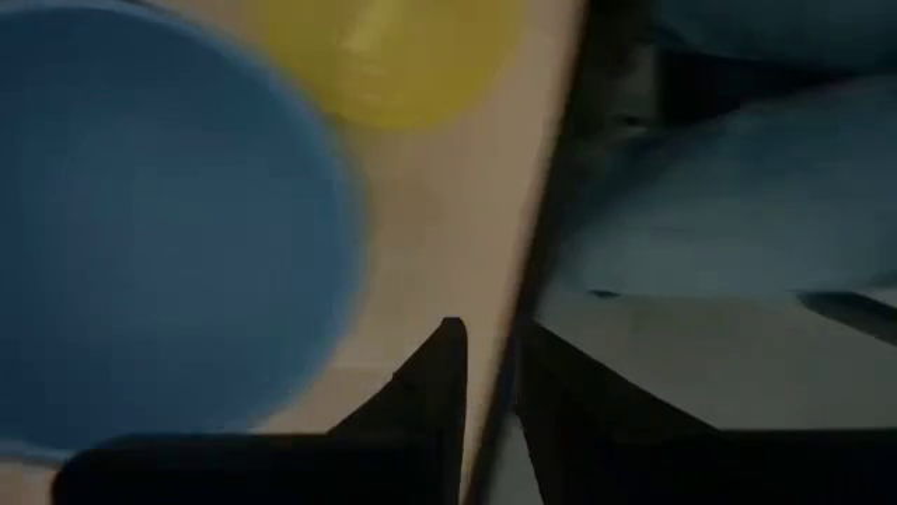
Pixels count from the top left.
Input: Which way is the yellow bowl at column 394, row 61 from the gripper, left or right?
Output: left
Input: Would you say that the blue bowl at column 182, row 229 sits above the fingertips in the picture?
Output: yes
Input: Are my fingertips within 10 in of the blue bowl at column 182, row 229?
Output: yes
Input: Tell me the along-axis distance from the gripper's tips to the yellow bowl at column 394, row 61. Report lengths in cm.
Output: 16 cm
